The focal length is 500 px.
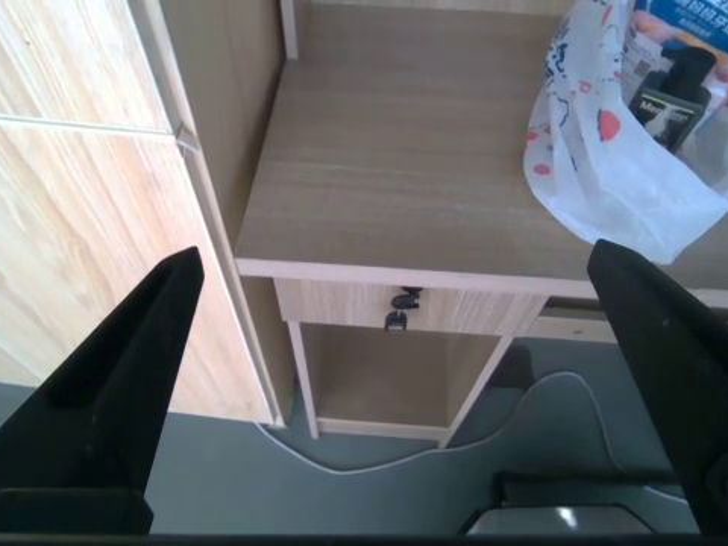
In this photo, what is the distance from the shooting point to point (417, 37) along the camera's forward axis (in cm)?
70.2

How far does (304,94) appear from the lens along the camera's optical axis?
617mm

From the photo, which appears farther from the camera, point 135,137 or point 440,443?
point 440,443

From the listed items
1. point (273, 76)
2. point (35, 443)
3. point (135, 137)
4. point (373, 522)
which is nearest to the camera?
point (35, 443)

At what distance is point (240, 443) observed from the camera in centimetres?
108.4

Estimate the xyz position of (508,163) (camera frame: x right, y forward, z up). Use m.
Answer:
(0.158, 0.562, 0.121)

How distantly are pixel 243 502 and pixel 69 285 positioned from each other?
61.2cm

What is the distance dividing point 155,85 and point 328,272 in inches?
8.46

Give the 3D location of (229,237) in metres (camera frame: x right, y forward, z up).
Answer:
(-0.145, 0.533, 0.038)

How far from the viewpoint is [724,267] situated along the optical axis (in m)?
0.498

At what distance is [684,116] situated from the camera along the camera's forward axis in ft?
1.598

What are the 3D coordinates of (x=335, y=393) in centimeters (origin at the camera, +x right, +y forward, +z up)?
(-6.0, 101.9, -24.6)

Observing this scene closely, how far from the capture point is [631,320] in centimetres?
11.4

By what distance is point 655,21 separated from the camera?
0.520 metres

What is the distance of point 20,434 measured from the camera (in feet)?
0.240

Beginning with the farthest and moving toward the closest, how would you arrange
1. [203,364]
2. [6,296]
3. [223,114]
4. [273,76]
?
[203,364] > [6,296] > [273,76] > [223,114]

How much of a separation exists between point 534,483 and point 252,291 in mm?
753

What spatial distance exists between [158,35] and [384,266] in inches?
10.27

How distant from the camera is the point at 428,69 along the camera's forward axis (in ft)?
2.164

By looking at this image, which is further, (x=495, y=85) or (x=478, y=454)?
(x=478, y=454)

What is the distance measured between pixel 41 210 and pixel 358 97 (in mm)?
376

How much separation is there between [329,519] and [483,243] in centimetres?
75.3
